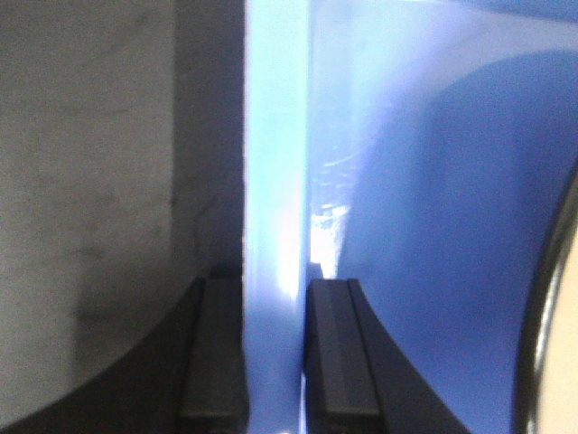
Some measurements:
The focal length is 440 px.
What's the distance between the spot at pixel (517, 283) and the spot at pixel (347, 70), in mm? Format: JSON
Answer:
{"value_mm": 91}
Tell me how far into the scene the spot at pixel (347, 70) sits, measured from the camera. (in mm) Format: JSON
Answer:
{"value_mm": 139}
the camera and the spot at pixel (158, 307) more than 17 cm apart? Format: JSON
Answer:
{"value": false}
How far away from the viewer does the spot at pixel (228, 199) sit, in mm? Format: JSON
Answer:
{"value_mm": 132}
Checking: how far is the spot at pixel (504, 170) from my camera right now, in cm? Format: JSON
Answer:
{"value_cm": 14.6}
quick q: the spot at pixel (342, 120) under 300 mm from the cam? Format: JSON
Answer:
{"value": true}
